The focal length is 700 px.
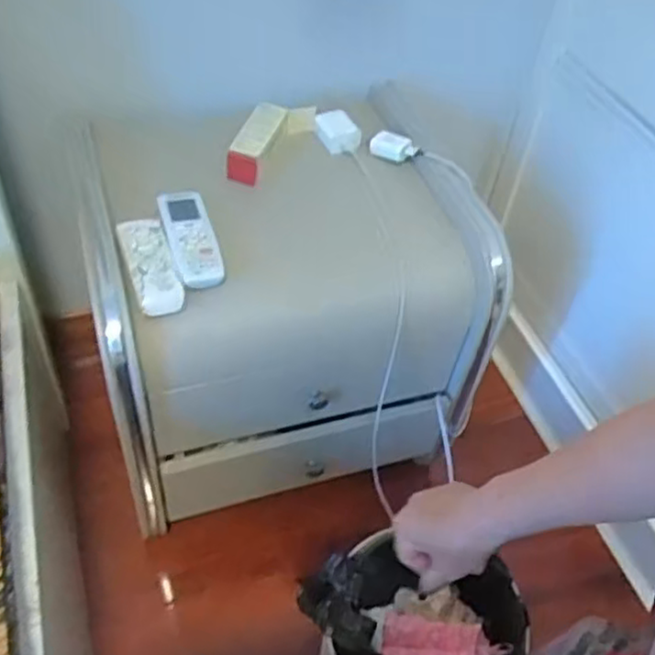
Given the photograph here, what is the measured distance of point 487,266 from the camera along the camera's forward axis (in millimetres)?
884

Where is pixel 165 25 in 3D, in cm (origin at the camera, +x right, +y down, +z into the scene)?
(-26.5, -49.5, 113.9)

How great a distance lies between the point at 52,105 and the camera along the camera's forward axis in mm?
1288

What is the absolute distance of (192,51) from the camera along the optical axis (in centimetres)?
120.4

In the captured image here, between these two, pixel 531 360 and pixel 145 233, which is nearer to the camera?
pixel 145 233

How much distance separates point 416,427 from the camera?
0.990 metres

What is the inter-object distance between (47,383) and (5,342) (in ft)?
1.072

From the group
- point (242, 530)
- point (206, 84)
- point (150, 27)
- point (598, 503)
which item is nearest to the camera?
point (598, 503)

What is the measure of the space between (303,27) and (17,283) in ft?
2.065

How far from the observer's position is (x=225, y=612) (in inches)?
38.79

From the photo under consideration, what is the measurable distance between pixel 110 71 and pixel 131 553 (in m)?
0.821

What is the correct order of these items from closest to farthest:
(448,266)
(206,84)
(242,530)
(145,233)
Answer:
(145,233), (448,266), (242,530), (206,84)

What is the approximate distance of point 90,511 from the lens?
1042mm

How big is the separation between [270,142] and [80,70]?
0.527 meters

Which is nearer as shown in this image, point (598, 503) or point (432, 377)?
point (598, 503)

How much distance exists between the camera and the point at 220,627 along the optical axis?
0.977 metres

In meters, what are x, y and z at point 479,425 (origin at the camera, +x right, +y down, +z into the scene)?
(0.276, 0.178, 1.265)

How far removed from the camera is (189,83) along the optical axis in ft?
4.208

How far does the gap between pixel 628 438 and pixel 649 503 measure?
45 millimetres

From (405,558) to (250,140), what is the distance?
551mm

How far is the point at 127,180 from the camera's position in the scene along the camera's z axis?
988 millimetres

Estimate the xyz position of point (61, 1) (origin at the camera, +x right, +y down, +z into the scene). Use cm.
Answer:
(-42.0, -51.4, 109.8)
